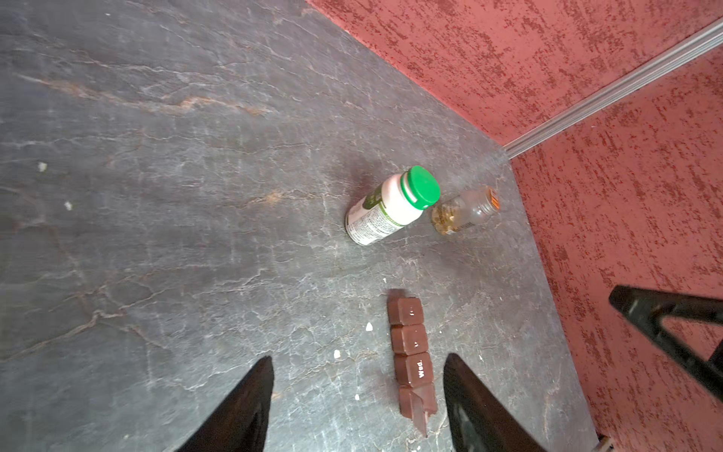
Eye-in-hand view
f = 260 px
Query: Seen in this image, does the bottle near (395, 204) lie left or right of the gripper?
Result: right
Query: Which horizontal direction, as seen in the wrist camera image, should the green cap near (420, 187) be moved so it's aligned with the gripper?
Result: left
